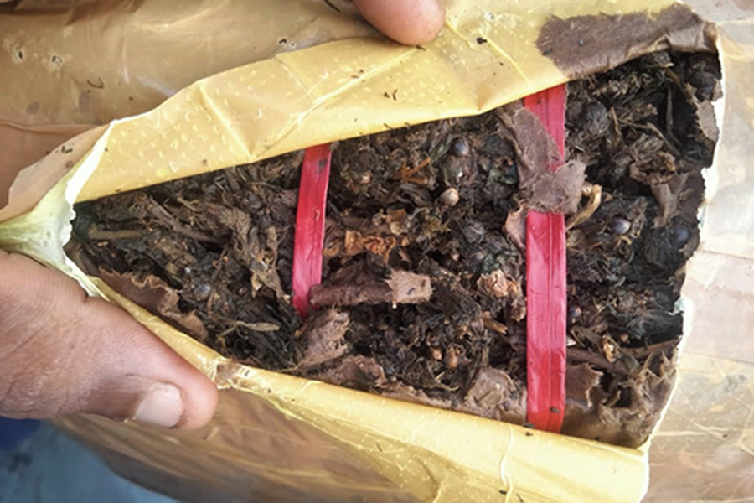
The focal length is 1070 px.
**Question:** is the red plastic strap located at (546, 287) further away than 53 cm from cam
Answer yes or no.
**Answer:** no

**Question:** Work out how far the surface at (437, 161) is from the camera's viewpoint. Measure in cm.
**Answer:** 23.5 cm

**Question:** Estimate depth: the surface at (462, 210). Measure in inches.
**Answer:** 9.2 in

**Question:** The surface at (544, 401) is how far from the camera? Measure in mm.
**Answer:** 236 mm

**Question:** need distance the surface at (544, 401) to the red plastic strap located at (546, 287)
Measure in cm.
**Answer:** 2.6 cm

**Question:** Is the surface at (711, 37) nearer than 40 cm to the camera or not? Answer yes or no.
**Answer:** yes

